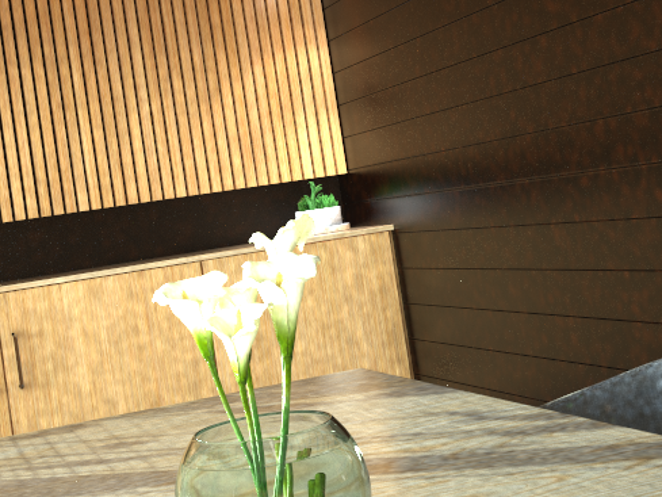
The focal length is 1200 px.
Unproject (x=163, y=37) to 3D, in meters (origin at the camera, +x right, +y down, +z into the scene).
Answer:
(-1.09, -1.37, 7.66)

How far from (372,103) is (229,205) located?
123cm

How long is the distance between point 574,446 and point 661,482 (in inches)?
14.2

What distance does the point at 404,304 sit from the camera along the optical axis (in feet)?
24.9

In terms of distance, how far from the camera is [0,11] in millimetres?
7301

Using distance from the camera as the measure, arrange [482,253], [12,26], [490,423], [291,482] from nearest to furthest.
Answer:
[291,482] < [490,423] < [482,253] < [12,26]

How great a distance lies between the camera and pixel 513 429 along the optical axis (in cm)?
272

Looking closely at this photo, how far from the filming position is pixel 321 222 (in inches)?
305

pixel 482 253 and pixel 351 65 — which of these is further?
pixel 351 65

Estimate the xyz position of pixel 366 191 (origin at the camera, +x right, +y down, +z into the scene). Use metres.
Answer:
(0.23, -0.37, 7.86)

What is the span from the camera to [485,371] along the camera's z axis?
6.69 m

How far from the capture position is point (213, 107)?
778 centimetres

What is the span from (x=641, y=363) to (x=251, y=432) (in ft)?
12.6

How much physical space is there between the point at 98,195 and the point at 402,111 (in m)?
1.99

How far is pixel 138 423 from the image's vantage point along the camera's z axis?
3502mm

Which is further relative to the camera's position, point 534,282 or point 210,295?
point 534,282

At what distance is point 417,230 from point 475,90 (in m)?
1.22

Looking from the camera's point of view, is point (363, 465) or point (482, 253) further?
point (482, 253)

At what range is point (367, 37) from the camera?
7.44 m

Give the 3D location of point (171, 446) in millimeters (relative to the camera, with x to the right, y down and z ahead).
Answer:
(-407, 501, 3078)

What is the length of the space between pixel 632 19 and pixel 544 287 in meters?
1.52

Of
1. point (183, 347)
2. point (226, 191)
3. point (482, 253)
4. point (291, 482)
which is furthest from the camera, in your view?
point (226, 191)

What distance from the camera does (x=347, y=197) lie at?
8.19 meters
